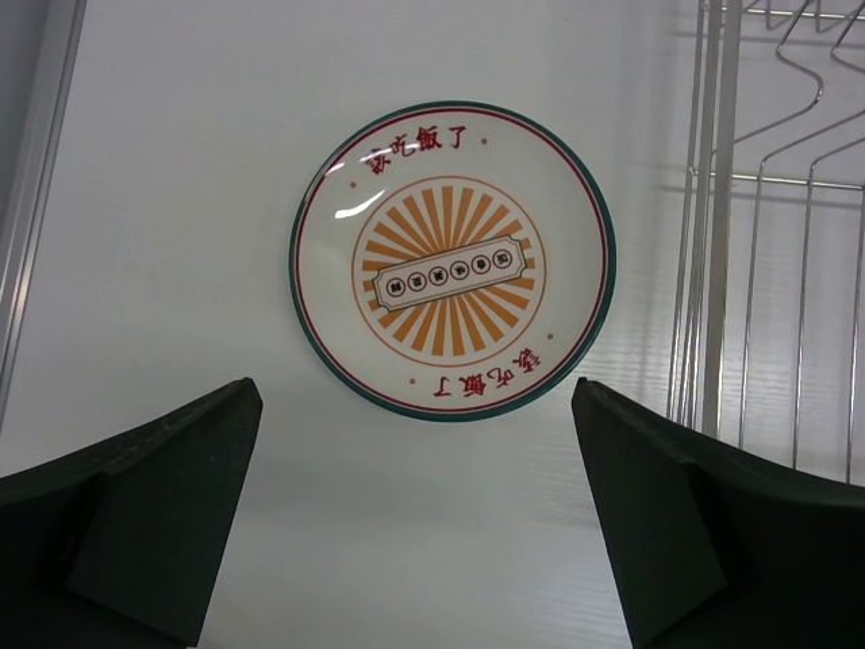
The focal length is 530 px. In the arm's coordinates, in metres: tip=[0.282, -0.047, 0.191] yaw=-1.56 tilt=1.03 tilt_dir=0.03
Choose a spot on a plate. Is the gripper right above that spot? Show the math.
Plate: at (452, 250)
Going straight down, the gripper lands at: (436, 401)
Error right in the image ≈ 0.010 m
Error up in the image ≈ 0.097 m
Image right, in the arm's axes = (cos(yaw), sin(yaw)) = (cos(-1.56), sin(-1.56)) = (0.011, -1.000)
Image up, in the arm's axes = (-sin(yaw), cos(yaw)) = (1.000, 0.011)
Move = error right · image right + error up · image up = 0.010 · (0.011, -1.000) + 0.097 · (1.000, 0.011) = (0.097, -0.009) m
New position = tip + move = (0.282, -0.047) + (0.097, -0.009) = (0.379, -0.056) m
Length of the move = √(0.097² + (-0.009)²) = 0.097 m
Lined up (within 0.02 m)? 0.097 ≥ 0.02, so no
